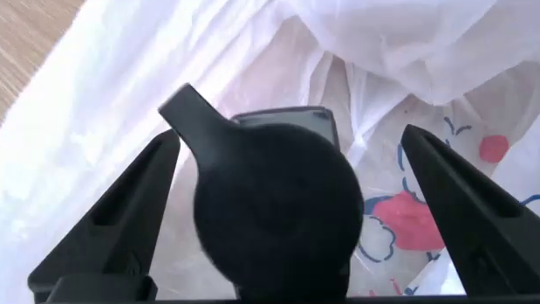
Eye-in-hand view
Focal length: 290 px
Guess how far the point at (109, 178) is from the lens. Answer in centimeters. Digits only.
17.2
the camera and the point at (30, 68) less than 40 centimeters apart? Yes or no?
Yes
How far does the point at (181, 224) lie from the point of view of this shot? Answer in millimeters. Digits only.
161
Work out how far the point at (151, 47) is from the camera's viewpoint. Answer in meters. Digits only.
0.195
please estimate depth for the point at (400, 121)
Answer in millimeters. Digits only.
152
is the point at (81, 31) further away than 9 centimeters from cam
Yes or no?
Yes
